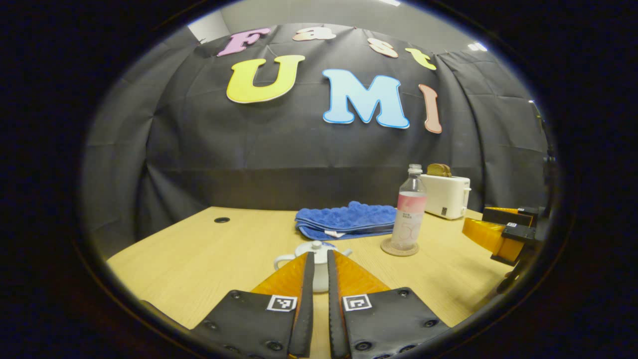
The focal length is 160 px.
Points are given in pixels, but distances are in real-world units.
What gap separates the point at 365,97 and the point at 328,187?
17.81 inches

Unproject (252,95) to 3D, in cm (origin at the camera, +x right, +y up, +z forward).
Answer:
(-27.3, 40.5, 51.5)

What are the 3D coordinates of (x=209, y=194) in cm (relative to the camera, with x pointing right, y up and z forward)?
(-47.4, -5.6, 56.5)

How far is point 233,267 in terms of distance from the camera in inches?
9.67

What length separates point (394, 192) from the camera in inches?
24.22

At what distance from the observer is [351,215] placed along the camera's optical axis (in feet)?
1.58

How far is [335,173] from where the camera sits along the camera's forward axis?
597 mm

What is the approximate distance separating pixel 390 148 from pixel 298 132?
14.54 inches

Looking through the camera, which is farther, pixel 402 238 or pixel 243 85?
pixel 243 85

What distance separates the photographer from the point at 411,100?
558 mm

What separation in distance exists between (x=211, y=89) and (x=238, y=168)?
47.3 cm

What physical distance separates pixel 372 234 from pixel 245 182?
0.49m

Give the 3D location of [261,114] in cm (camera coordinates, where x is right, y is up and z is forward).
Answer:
(-22.6, 30.6, 54.3)

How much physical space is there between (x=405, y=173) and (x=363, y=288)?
2.078 feet

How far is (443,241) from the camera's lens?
297mm

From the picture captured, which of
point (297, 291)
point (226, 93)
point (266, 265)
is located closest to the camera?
point (297, 291)

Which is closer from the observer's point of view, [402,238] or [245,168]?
[402,238]

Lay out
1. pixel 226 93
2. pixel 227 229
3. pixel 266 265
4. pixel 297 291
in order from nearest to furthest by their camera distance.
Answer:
pixel 297 291
pixel 266 265
pixel 227 229
pixel 226 93

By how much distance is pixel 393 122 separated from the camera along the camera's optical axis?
1.855ft

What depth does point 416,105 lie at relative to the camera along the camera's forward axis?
1.842ft

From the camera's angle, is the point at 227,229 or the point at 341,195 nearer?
the point at 227,229

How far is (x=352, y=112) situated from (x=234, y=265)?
675 millimetres

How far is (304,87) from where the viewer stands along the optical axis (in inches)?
21.57
